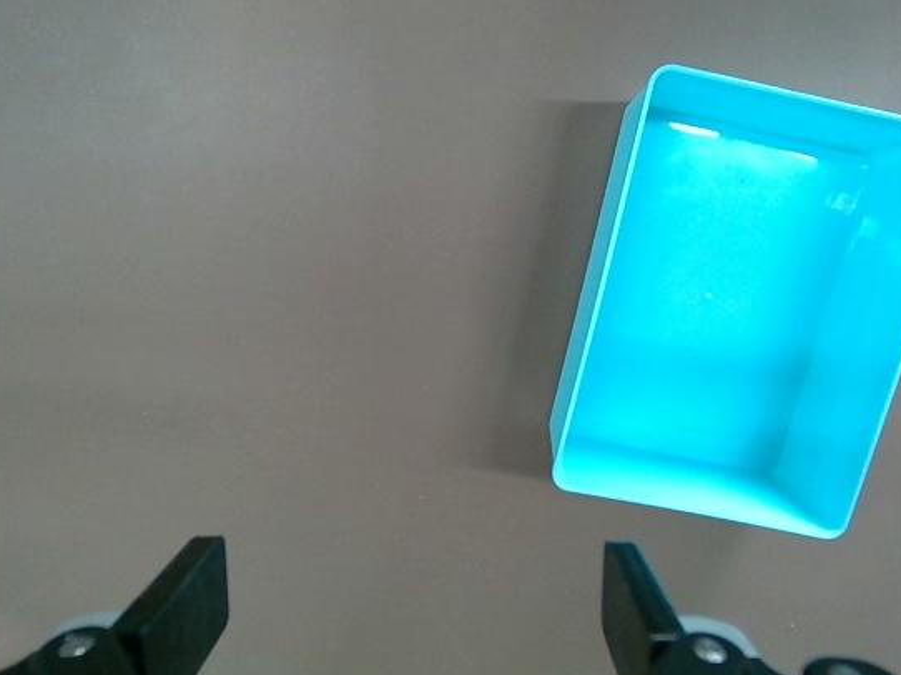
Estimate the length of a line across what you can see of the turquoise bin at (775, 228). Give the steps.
Physical size ≈ 32.4 cm
Opposite edges: (708, 514), (809, 97)
Size in pixels = √((809 - 708)² + (514 - 97)²) = 429 px
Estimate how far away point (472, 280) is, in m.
0.568
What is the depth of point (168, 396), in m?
0.586
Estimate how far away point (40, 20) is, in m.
0.523
